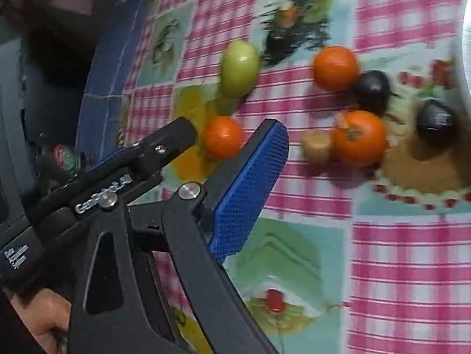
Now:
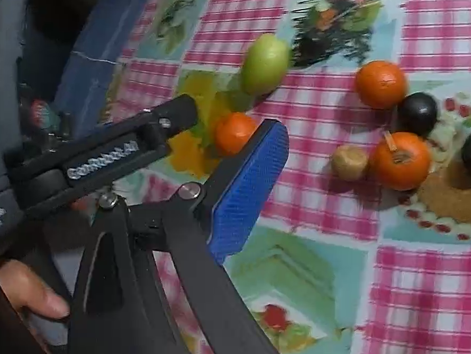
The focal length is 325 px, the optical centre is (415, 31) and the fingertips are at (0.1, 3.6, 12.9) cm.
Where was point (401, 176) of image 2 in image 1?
[358, 152]
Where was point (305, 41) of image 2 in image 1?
[270, 40]
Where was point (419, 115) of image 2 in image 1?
[369, 92]
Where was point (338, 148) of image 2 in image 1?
[305, 134]
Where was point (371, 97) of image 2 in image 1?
[324, 82]
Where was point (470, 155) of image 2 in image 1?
[424, 125]
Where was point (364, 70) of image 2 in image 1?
[319, 57]
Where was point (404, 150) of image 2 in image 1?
[356, 126]
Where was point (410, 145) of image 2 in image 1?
[360, 122]
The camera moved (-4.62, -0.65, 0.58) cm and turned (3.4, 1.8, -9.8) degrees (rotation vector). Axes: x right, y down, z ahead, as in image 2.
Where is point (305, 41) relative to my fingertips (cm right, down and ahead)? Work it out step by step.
In image 1: (270, 40)
Lens distortion: too large to triangulate
Depth ≈ 25.1 cm
Right of the camera ≈ -8.9 cm
Down from the camera ≈ 0.8 cm
From the fingertips = (right, down, depth) − fingertips = (-8.9, 0.8, 25.1) − (0.1, 3.6, 12.9) = (-9.0, -2.8, 12.2) cm
Is that point where the fingertips would close? no
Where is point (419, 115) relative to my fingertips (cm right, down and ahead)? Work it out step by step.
In image 1: (369, 92)
Lens distortion: small
With the camera's turn undone = (369, 92) rotated by (-3.4, -1.8, 9.8) degrees = (346, 103)
Disparity in x = 346 − 419 = -73 px
Pixels from centre = 346 − 415 = -69 px
Depth = (focal length × move right − pixels from centre × move ahead) / disparity = (325 × (-4.62) − (-69) × 0.58) / (-73) = (-1501.5 − (-40.02)) / (-73) = -1461.48 / (-73) = 20.0 cm
Right of the camera = (x − centre x) × depth / focal length = (419 − 415) × 20.0 / 325 = 0.2 cm
Down from the camera = (y − centre y) × depth / focal length = (115 − 31) × 20.0 / 325 = 5.2 cm
From the fingertips = (right, down, depth) − fingertips = (0.2, 5.2, 20.0) − (0.1, 3.6, 12.9) = (0.1, 1.6, 7.1) cm
Is that point where the fingertips would close? no
